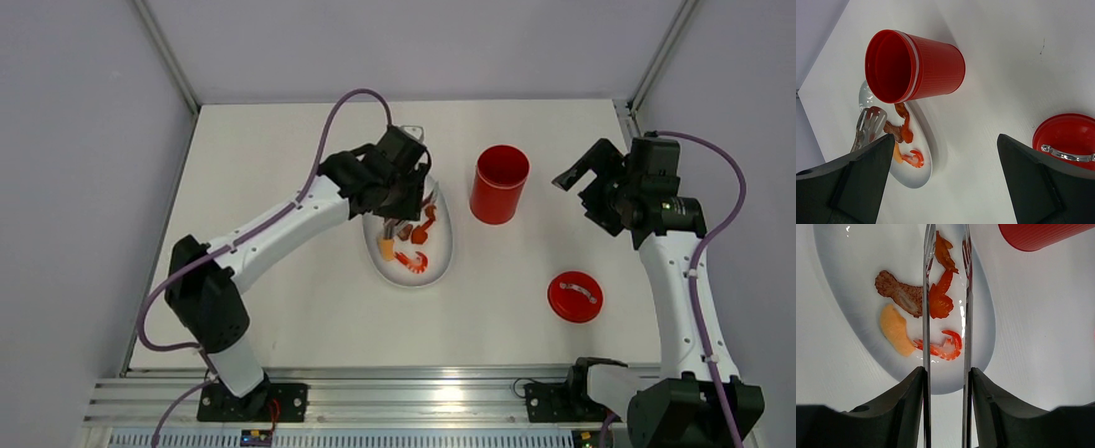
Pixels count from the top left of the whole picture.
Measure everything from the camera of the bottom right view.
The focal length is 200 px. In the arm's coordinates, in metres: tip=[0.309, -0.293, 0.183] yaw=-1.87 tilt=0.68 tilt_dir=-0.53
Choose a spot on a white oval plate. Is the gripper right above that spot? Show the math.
White oval plate: at (854, 275)
Where the gripper would land: (930, 338)
Error right in the picture ≈ -0.103 m
Error up in the picture ≈ 0.089 m
Picture right, in the arm's axes = (cos(yaw), sin(yaw)) = (cos(-1.87), sin(-1.87)) = (-0.295, -0.956)
Picture up, in the arm's axes = (-sin(yaw), cos(yaw)) = (0.956, -0.295)
Move = error right × picture right + error up × picture up = -0.103 × (-0.295, -0.956) + 0.089 × (0.956, -0.295) = (0.115, 0.072) m
Goal = tip + move = (0.309, -0.293) + (0.115, 0.072) = (0.424, -0.221) m
Length of the move = √(0.115² + 0.072²) = 0.136 m
Lined up (within 0.02 m)? 0.136 ≥ 0.02, so no
